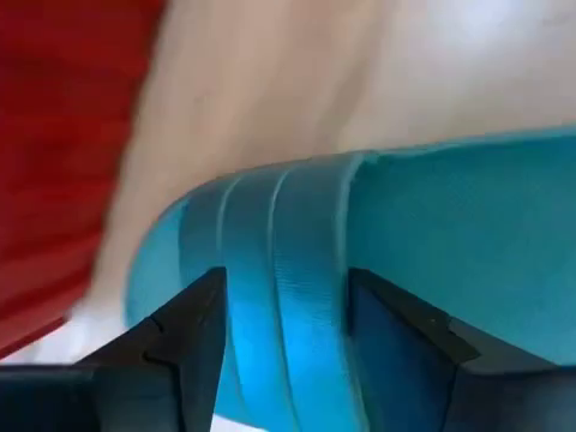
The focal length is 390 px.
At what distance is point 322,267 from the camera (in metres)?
0.11

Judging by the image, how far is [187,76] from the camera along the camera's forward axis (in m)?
0.18

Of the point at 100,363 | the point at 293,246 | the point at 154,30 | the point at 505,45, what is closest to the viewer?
the point at 100,363

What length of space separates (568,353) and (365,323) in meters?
0.11

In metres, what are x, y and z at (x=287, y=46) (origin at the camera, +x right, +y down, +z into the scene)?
(-0.001, -0.072, 0.165)

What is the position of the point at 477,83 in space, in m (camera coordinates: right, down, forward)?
(0.069, -0.049, 0.148)

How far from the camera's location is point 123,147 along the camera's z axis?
0.19 meters

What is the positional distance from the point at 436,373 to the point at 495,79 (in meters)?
0.12

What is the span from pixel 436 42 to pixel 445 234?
74 mm

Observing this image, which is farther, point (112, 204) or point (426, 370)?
point (112, 204)

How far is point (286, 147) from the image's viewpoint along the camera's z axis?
0.569 ft

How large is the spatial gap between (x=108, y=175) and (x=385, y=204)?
136mm

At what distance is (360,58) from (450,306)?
107 mm

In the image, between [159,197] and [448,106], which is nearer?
[448,106]

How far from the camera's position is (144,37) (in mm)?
175

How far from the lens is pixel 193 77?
0.18 m

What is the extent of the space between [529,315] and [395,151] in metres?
0.08

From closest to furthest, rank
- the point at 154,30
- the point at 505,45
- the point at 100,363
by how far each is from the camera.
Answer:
the point at 100,363 → the point at 505,45 → the point at 154,30

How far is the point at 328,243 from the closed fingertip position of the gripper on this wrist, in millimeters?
16

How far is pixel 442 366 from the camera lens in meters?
0.06

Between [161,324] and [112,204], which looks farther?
[112,204]

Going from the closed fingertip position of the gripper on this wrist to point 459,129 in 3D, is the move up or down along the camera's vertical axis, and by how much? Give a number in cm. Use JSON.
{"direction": "up", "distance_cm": 5.3}

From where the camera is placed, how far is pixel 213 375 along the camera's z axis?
0.08 metres

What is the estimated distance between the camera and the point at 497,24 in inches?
5.62

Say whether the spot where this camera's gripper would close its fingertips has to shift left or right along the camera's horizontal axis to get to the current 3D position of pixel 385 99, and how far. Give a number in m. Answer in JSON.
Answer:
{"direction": "right", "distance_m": 0.037}

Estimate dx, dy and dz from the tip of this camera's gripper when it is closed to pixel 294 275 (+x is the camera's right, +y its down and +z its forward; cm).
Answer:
(0.0, -0.3, 0.1)

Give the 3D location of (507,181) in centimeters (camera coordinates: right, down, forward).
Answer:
(8.2, -1.3, 15.3)
